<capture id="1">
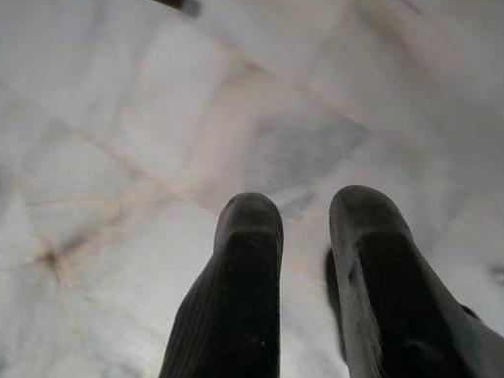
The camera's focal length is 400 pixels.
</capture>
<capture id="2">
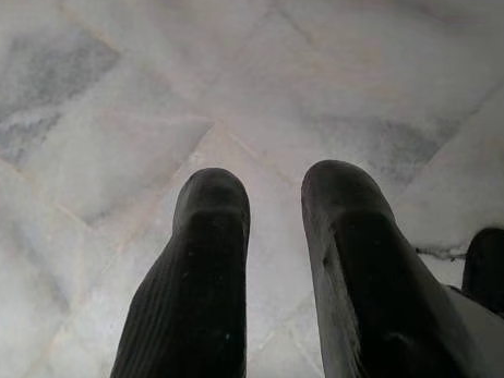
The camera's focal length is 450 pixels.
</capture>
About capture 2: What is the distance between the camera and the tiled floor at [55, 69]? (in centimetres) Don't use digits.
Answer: Sixty-nine centimetres.
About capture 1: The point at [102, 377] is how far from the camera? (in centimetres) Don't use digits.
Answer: Sixty-nine centimetres.
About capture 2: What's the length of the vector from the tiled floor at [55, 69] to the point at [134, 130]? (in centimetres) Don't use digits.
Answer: Sixteen centimetres.
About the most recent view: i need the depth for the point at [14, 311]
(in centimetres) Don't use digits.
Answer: Seventy-one centimetres.
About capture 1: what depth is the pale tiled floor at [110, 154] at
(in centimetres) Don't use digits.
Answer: Seventy-two centimetres.
